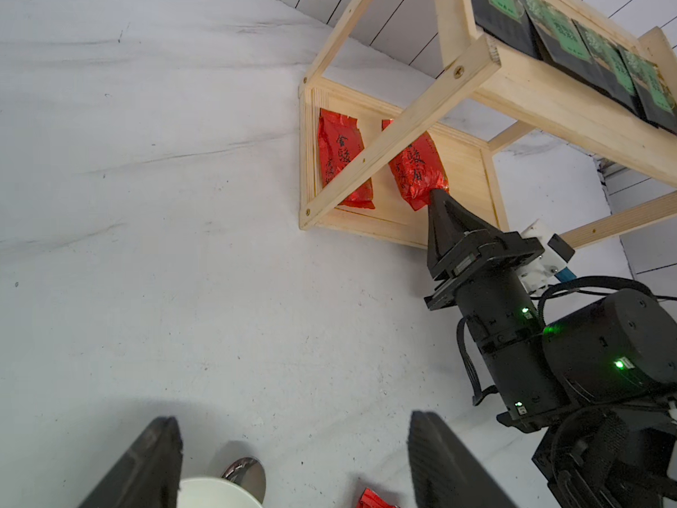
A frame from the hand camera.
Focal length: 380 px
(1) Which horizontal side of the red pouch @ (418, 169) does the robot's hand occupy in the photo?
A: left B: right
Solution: A
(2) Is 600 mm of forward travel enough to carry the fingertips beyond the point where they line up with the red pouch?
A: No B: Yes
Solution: B
